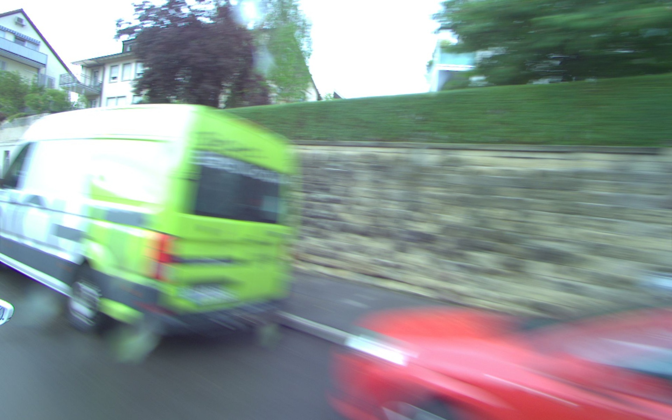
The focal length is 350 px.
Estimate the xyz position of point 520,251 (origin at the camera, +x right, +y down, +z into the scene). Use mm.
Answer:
(3196, 545, 6020)

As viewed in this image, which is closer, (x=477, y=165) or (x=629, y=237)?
(x=629, y=237)

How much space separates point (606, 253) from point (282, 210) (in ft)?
16.6

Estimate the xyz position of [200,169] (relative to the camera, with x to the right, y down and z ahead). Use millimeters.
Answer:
(-1345, -472, 3393)

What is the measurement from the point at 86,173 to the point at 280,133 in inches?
242

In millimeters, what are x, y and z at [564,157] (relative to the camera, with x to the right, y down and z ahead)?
(3917, -1027, 5962)

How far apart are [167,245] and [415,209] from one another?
501 centimetres

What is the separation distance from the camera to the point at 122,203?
11.7ft

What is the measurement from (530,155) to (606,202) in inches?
54.2

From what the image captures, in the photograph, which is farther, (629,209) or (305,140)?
(305,140)

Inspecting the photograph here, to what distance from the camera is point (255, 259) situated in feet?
13.4

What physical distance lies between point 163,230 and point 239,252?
0.88 metres

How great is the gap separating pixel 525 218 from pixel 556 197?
0.58 meters

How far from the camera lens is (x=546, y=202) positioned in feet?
19.5

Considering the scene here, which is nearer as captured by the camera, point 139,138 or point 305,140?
point 139,138

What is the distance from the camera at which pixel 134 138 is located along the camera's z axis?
12.1 ft

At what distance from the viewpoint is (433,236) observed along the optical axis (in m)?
6.82

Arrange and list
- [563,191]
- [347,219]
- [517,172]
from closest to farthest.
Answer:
[563,191] < [517,172] < [347,219]

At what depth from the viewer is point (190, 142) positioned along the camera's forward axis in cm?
334

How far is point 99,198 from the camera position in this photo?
378 centimetres

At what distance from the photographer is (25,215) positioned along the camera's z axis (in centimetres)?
467

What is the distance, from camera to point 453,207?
6.73 m

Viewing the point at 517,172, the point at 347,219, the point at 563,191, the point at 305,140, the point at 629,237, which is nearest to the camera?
the point at 629,237
